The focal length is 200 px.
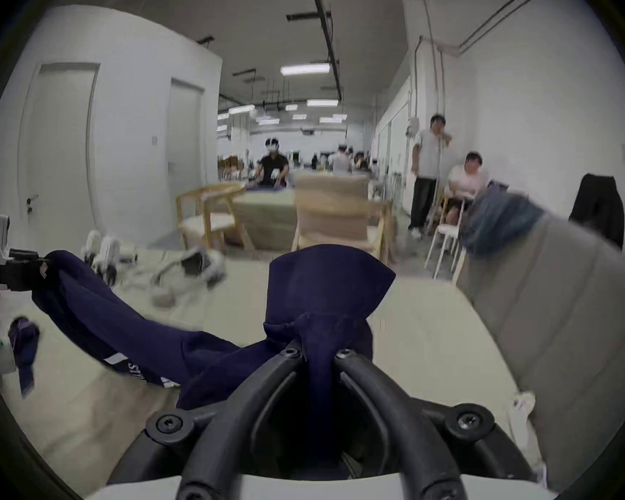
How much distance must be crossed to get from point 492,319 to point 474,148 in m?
2.905

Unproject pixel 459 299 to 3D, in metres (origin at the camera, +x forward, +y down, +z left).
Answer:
(0.575, 0.173, -0.508)

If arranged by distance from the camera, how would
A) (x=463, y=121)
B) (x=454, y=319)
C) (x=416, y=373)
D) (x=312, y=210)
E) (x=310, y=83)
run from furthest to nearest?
1. (x=310, y=83)
2. (x=463, y=121)
3. (x=312, y=210)
4. (x=454, y=319)
5. (x=416, y=373)

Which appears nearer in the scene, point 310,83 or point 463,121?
point 463,121

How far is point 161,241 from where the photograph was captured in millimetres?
2271

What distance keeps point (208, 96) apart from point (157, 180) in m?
1.779

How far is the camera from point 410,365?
368mm

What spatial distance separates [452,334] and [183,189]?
3.449 meters

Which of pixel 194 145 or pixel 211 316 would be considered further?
pixel 194 145

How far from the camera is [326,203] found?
0.950 meters

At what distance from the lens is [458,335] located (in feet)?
1.414

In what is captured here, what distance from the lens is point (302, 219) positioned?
45.96 inches

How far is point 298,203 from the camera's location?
3.470ft

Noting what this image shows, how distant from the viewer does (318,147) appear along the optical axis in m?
6.567

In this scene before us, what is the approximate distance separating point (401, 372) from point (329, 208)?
75.6cm

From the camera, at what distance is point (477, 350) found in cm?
37.0

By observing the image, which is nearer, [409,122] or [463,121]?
[463,121]

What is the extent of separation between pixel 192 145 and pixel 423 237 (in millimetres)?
3777

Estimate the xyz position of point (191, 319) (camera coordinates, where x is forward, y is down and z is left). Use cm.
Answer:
(47.9, 18.8, 33.5)

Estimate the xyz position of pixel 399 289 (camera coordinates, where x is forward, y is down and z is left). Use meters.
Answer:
(0.656, 0.135, -0.298)

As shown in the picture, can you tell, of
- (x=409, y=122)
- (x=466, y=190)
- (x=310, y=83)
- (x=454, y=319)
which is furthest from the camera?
(x=310, y=83)

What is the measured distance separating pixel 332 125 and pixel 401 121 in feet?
10.310

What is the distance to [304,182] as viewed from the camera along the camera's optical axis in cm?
98.4
